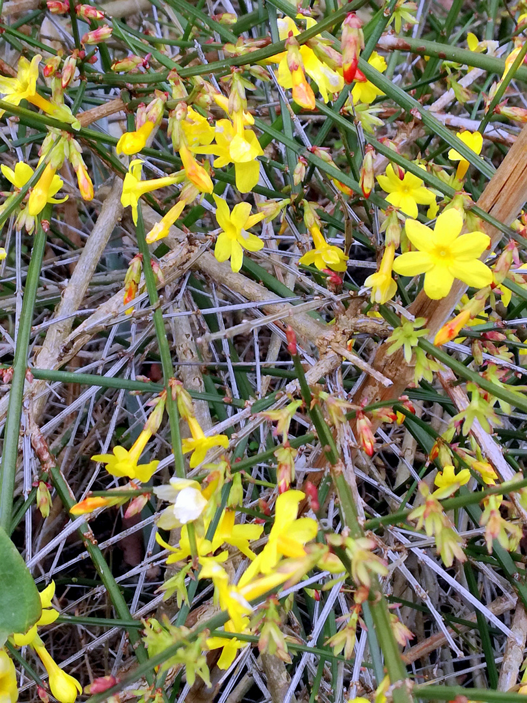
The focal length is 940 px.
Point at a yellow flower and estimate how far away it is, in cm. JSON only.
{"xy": [445, 255], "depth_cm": 25.2}
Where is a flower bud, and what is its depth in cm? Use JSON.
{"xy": [351, 45], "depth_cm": 23.8}
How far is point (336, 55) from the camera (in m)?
0.246
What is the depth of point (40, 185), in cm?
27.7
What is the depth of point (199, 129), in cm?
26.1
